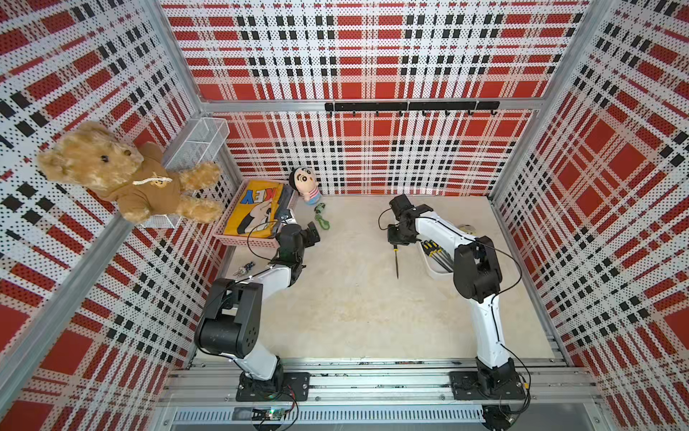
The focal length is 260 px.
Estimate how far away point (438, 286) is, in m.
0.952
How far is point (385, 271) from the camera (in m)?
0.997
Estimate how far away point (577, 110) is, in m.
0.808
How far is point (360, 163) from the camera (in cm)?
116.2
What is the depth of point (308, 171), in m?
1.133
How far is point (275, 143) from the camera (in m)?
1.062
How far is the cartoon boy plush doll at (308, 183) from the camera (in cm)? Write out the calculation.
Actual span ≈ 17.6 cm
Edge pixels: (293, 169), (322, 197)
Span in the image = sqrt((322 - 293)^2 + (197 - 169)^2) = 40 px
Depth = focal length * actual span / span in the image = 260 * 17.6 / 40 = 114.4 cm
